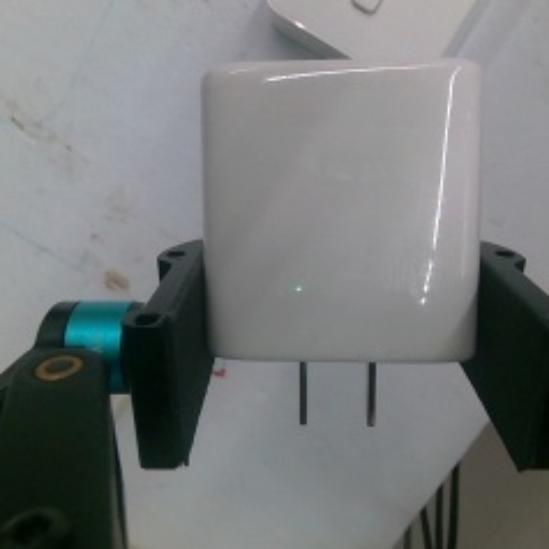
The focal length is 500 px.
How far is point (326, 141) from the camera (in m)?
0.090
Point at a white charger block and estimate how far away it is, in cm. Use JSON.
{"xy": [340, 139], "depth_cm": 9.0}
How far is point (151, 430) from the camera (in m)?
0.080
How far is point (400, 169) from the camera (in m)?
0.090
